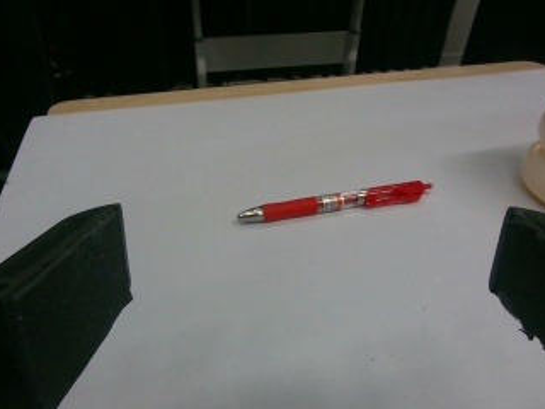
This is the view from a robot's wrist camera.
Find the distance between the pen at pixel (334, 201) and the camera.
a. 3 in
b. 10 in
c. 5 in
=> b
Now find how far the surface at (249, 87) is from the pen at pixel (334, 201).
a. 6 in
b. 13 in
=> b
Is the surface at (249, 87) or the surface at (162, 77) the nearer one?
a. the surface at (162, 77)
b. the surface at (249, 87)
=> b
Looking at this photo, what's the depth of the surface at (457, 271)?
a. 9 in
b. 4 in
=> a
The surface at (356, 108) or the surface at (19, 126): which one is farther away from the camera?
a. the surface at (356, 108)
b. the surface at (19, 126)
=> b
Roughly how far is the surface at (539, 21) from the surface at (457, 271) in the actual scene?
a. 97 in
b. 50 in
c. 26 in
d. 14 in
=> b
How far away from the viewer does the surface at (351, 80) sit?
a. 22 in
b. 35 in
=> a
